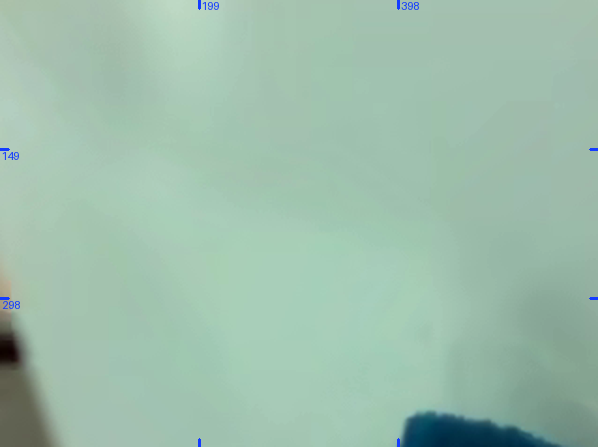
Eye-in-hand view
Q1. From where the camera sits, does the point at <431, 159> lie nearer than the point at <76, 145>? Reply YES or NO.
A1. YES

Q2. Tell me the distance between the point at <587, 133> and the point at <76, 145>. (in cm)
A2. approximately 11.0 centimetres

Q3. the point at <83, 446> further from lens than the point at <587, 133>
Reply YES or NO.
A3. YES

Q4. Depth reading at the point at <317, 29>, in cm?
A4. approximately 21.6 centimetres

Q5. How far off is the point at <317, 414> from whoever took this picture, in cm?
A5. approximately 21.8 centimetres

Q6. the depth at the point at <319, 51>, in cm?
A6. approximately 21.6 centimetres

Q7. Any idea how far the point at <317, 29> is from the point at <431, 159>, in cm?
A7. approximately 3.4 centimetres

